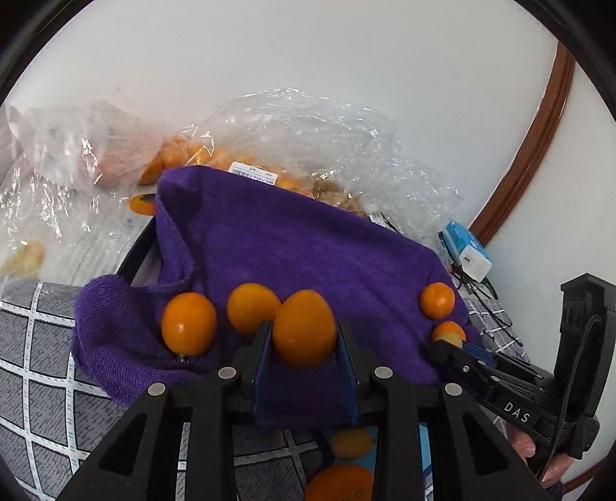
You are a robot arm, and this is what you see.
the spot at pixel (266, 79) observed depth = 25.8 centimetres
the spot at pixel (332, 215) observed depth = 25.9 centimetres
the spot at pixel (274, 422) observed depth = 11.1 centimetres
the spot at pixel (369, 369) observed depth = 8.1 centimetres
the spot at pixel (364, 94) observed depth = 29.8 centimetres
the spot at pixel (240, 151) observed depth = 25.6 centimetres
